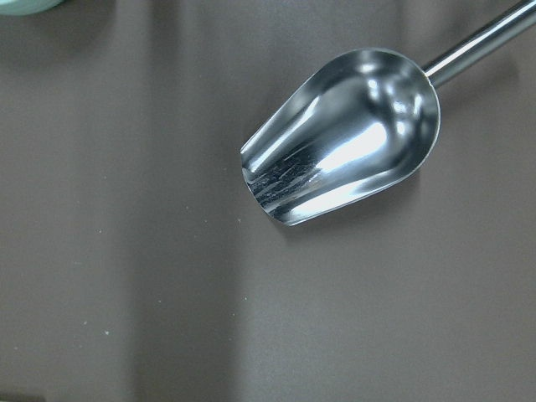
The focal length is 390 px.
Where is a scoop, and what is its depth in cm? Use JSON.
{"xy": [356, 129], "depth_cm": 28.4}
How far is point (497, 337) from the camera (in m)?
0.30
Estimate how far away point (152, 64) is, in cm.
31.4
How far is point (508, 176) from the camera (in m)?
0.30
